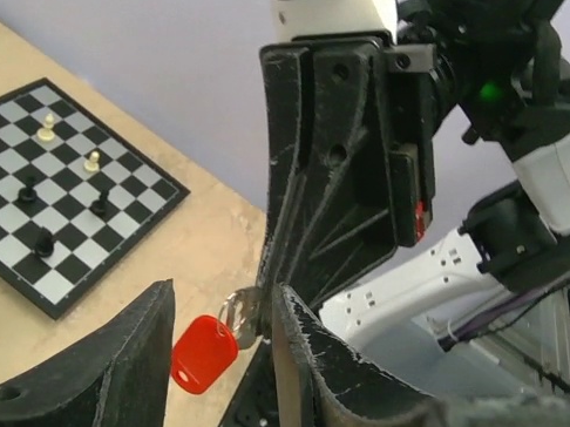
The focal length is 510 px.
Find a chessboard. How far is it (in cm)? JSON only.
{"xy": [8, 190], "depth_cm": 68.0}
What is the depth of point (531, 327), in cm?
107.7
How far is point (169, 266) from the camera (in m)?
0.750
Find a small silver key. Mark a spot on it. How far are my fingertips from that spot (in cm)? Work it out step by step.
Where the fingertips would meet: at (222, 292), depth ~ 14.8 cm
Small silver key: at (239, 310), depth ~ 19.9 cm
Forward = object depth - fingertip depth = 19.9 - 14.8 = 5.1 cm
Right of the fingertips ~ 0.4 cm
Down from the fingertips ~ 1.5 cm
Total distance = sqrt(forward**2 + right**2 + down**2) = sqrt(5.1**2 + 0.4**2 + 1.5**2) = 5.3 cm
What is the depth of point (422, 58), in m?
0.200
